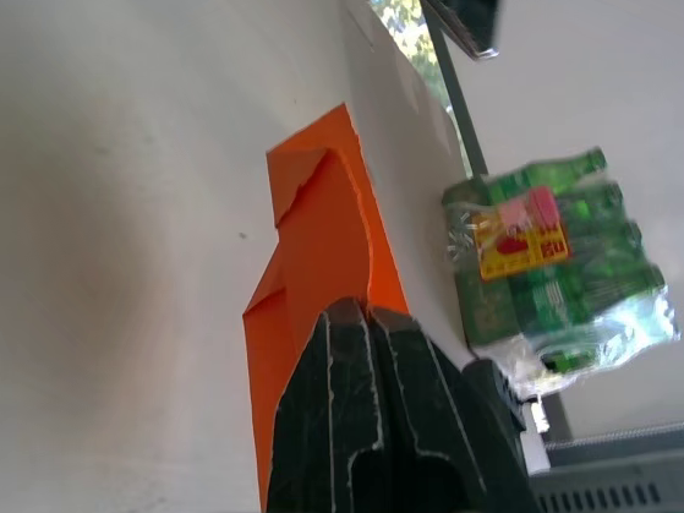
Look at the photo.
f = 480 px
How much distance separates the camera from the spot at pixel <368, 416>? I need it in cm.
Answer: It's roughly 6.1 centimeters from the lens.
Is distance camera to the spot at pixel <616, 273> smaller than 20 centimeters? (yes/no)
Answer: no
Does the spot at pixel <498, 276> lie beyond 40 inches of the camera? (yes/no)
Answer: no
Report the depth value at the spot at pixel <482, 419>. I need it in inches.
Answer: 2.5 inches or so.
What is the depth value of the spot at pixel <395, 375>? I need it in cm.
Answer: 6.9 centimeters or so.
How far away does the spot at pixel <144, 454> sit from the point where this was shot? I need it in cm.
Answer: I'd say 16.4 centimeters.
